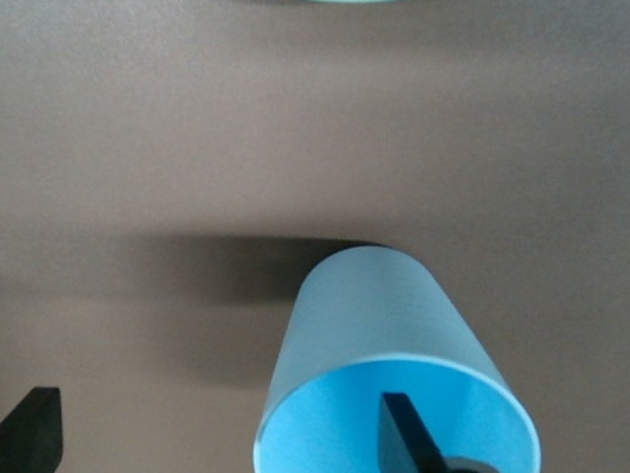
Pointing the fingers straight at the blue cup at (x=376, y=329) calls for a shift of 1.7 inches right and 1.3 inches up.
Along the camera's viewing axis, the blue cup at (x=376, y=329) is 5.7 inches out.
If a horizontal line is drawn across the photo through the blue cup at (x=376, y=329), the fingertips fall below it.
